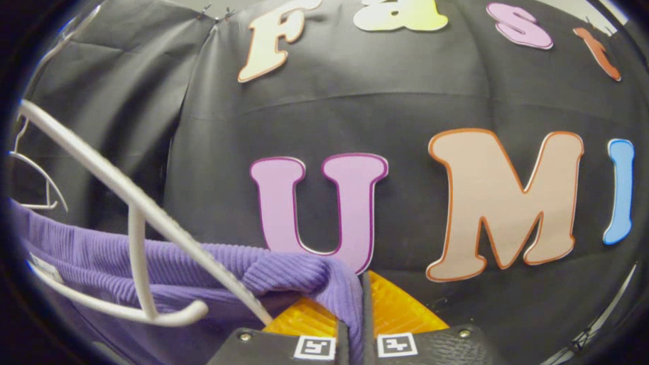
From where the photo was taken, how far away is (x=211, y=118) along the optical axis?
57.2cm

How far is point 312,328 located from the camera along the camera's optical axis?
0.258ft

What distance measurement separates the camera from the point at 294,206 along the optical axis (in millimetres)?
459

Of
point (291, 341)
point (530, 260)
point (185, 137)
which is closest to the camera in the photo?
point (291, 341)

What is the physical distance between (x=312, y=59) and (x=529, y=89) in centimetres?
49.3

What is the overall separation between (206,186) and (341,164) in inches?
14.66

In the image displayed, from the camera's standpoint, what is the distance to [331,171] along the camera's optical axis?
0.424m

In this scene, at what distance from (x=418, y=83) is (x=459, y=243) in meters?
0.344

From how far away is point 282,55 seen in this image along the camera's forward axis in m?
0.498

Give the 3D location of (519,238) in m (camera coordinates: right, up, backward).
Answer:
(0.350, -0.120, -0.285)

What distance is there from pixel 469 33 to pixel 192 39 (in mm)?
927

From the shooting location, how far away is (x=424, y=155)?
0.356 metres

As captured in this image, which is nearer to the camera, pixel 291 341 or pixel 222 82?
pixel 291 341

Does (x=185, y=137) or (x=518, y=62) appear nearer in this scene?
(x=518, y=62)

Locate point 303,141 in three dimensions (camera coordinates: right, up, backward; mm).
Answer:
(-44, 94, -453)

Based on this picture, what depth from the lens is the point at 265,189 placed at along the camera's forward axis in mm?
486

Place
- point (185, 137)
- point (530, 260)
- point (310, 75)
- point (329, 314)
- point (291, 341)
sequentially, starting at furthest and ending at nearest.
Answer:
1. point (185, 137)
2. point (310, 75)
3. point (530, 260)
4. point (329, 314)
5. point (291, 341)

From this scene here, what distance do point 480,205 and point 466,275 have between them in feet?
0.515

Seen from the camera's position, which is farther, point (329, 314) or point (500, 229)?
point (500, 229)

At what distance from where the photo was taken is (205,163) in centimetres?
55.3

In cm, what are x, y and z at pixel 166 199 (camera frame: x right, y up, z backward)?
(-48.8, -5.8, -56.6)

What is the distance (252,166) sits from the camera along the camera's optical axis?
0.503 meters

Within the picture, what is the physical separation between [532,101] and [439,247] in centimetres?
38.2
